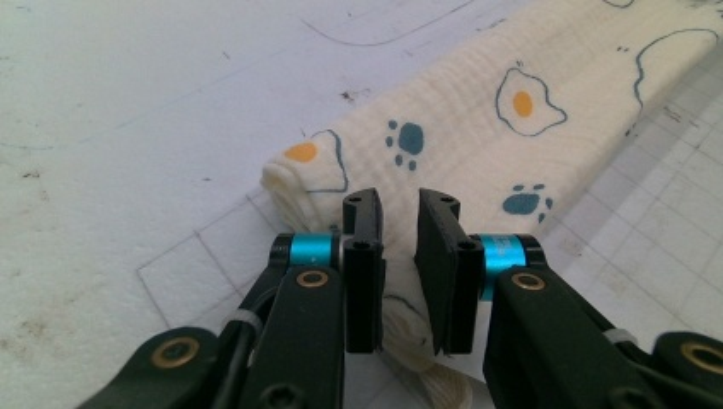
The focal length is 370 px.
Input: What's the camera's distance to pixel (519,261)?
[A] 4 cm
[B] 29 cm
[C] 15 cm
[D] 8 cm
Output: D
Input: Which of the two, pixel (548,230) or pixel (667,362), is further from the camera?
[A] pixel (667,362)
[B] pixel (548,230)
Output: B
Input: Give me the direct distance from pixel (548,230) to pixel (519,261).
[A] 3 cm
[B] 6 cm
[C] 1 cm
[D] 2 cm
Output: B
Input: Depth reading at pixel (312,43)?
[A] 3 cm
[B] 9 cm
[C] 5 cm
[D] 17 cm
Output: D
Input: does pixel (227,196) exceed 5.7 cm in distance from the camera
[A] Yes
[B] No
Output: A
